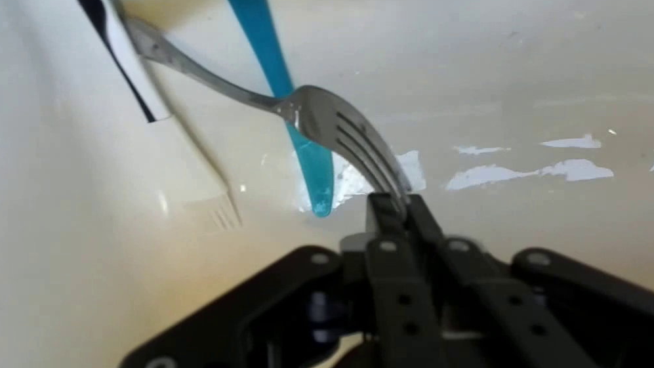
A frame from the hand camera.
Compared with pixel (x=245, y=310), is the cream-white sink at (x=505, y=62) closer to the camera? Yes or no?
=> No
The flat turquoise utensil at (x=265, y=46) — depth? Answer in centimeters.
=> 26.8 centimeters
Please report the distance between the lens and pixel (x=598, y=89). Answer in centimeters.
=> 26.0 centimeters
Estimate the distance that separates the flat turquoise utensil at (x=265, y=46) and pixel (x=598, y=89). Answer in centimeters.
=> 18.0 centimeters
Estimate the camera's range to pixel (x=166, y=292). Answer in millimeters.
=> 356 millimeters
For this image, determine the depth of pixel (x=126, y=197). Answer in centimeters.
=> 31.9 centimeters
